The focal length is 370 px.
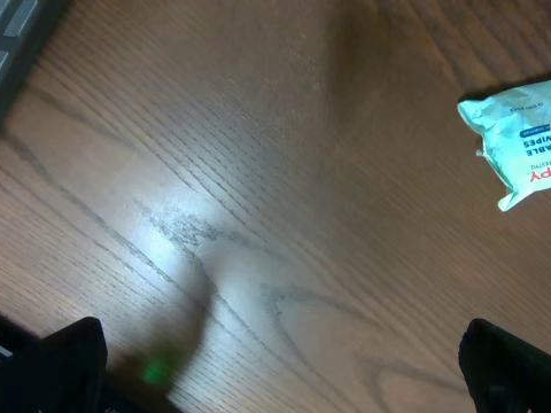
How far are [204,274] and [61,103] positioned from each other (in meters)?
0.170

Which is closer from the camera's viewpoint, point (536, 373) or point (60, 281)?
point (536, 373)

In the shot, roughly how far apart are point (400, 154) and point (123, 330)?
0.905ft

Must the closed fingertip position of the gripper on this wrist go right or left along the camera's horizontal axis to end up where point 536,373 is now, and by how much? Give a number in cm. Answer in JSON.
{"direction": "right", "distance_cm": 4.7}

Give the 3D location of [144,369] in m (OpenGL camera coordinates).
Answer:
(-0.120, -0.149, -0.338)

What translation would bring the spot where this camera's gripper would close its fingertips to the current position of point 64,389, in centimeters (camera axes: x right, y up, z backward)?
(-4.7, -0.6, 1.4)

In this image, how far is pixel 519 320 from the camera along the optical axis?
0.312m

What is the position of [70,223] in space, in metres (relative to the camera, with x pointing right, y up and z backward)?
(-0.165, -0.013, -0.302)

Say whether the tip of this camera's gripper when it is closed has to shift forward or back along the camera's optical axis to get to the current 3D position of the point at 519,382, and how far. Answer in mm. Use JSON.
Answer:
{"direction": "back", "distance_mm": 23}

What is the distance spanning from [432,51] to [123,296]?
309 millimetres

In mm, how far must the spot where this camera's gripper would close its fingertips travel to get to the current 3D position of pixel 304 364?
260

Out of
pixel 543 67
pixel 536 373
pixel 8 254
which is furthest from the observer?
pixel 8 254

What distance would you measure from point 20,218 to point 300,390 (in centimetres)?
28.1

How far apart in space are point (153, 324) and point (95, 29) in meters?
0.236

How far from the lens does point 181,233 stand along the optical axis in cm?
30.1

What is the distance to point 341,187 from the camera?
286 mm

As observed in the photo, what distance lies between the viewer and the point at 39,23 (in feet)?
0.819

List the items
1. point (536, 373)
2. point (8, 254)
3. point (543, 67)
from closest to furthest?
point (536, 373)
point (543, 67)
point (8, 254)

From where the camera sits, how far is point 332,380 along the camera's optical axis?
0.334 meters

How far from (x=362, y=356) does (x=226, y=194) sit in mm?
185

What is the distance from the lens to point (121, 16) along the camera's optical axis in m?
0.259

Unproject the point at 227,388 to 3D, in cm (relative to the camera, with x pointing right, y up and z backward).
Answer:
(-4.4, -16.7, -34.1)

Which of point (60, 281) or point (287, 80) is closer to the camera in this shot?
point (287, 80)

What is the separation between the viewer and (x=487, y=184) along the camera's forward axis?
28.2 cm

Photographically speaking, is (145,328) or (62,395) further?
(145,328)

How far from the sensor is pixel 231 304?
317 mm

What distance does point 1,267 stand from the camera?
31.5 cm
